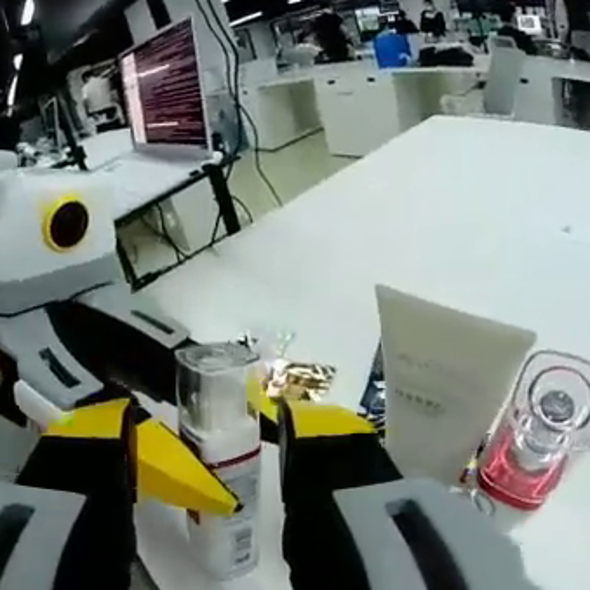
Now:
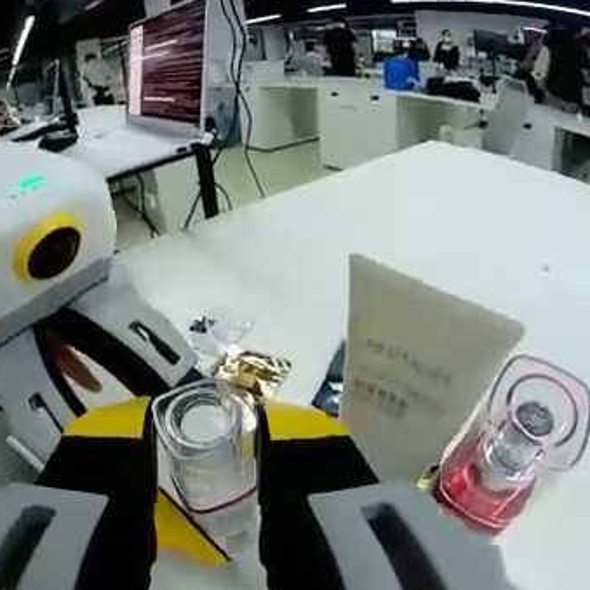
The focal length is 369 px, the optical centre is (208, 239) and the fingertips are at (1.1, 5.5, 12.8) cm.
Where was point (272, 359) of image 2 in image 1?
[316, 367]
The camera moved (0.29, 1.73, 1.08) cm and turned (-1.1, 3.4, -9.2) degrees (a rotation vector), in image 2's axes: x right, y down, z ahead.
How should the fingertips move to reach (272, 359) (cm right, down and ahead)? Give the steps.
Same point in image 1: (316, 367)
Lens distortion: too large to triangulate
Depth ≈ 31.7 cm
Right of the camera ≈ 5.7 cm
Down from the camera ≈ 10.8 cm
From the fingertips = (right, down, depth) − fingertips = (5.7, 10.8, 31.7) − (1.1, 5.5, 12.8) = (4.6, 5.3, 18.9) cm
Is that point where the fingertips would close? no
